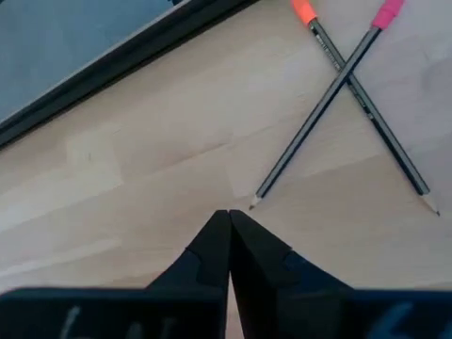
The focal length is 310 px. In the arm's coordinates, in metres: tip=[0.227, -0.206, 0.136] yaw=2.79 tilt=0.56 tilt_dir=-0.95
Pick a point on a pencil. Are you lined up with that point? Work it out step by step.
Pencil: at (357, 56)
Spot straight below the gripper: (301, 183)
Gap right in the picture ≈ 0.037 m
Gap up in the picture ≈ 0.090 m
Picture right, in the arm's axes = (cos(yaw), sin(yaw)) = (cos(2.79), sin(2.79)) = (-0.939, 0.344)
Picture up, in the arm's axes = (-sin(yaw), cos(yaw)) = (-0.344, -0.939)
Move = gap right × picture right + gap up × picture up = 0.037 × (-0.939, 0.344) + 0.090 × (-0.344, -0.939) = (-0.066, -0.072) m
New position = tip + move = (0.227, -0.206) + (-0.066, -0.072) = (0.161, -0.278) m
Distance to move = √((-0.066)² + (-0.072)²) = 0.098 m
Lined up (within 0.02 m)? 0.098 ≥ 0.02, so no
